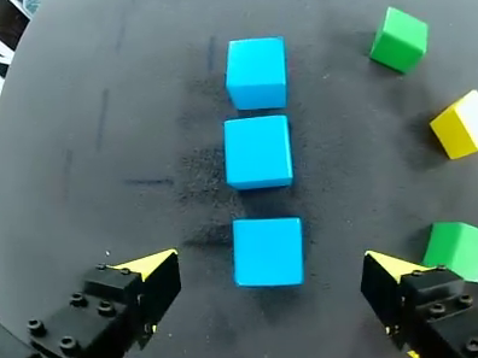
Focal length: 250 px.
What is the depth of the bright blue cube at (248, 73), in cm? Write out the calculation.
Real size ≈ 3.1 cm
Edge pixels: (225, 75), (285, 72)
Size in the image = √((285 - 225)² + (75 - 72)²) = 60 px
Distance from the camera = focal length × real size / size in the image = 250 × 3.1 / 60 = 12.9 cm
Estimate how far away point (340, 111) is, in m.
0.149
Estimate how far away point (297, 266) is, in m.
0.104
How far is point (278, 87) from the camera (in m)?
0.125
